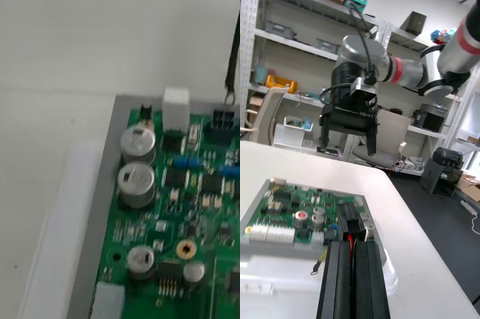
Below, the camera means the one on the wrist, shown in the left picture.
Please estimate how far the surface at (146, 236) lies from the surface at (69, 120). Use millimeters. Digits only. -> 246
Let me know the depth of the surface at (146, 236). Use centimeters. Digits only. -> 21.4
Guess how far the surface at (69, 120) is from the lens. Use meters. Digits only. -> 0.440
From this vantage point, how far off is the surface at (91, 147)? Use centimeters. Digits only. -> 28.1
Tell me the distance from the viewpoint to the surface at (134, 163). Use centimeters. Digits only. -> 21.9
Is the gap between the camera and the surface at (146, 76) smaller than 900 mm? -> Yes
